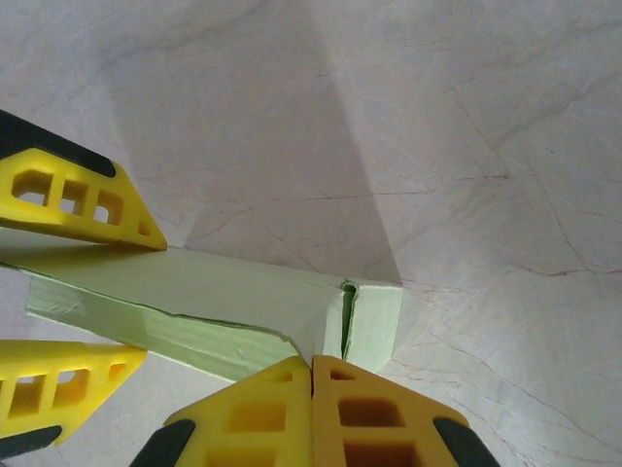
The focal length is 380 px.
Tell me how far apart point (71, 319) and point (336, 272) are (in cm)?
13.3

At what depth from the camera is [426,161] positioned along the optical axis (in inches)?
8.34

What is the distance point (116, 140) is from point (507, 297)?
0.978 feet

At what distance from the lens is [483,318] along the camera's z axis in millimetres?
191

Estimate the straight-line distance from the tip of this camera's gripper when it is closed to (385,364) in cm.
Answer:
12.5

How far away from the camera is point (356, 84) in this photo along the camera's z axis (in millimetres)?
233

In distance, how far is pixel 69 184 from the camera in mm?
118

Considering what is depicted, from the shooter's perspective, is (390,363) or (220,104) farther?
(220,104)

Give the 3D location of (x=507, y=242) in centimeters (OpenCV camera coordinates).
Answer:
(10.2, 0.4, 19.2)

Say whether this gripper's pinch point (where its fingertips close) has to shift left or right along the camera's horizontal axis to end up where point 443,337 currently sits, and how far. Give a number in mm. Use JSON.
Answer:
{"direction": "right", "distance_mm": 70}

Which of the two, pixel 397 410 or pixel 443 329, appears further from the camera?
pixel 443 329

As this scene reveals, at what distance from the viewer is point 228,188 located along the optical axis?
25.9cm

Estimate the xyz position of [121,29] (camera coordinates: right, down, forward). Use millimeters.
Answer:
(-156, -174, 320)

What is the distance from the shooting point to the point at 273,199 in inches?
9.62

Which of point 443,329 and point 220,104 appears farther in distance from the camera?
point 220,104

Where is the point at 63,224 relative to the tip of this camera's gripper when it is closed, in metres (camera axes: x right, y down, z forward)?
(-0.076, -0.038, 0.023)

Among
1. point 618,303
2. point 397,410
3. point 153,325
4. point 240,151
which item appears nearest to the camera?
point 397,410

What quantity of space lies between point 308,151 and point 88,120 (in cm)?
20.7

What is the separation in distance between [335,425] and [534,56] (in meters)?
0.217

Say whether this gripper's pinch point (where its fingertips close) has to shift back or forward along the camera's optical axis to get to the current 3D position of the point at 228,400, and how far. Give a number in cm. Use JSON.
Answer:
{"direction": "back", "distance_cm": 2.3}

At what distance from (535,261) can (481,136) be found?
70 millimetres

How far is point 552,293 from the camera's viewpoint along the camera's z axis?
0.596 ft

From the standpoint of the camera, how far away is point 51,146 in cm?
11.1

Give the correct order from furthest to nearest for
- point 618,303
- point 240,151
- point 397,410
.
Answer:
point 240,151
point 618,303
point 397,410

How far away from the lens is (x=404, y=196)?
214mm

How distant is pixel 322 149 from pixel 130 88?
180mm

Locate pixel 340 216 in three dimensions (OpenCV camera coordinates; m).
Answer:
(0.020, -0.011, 0.227)
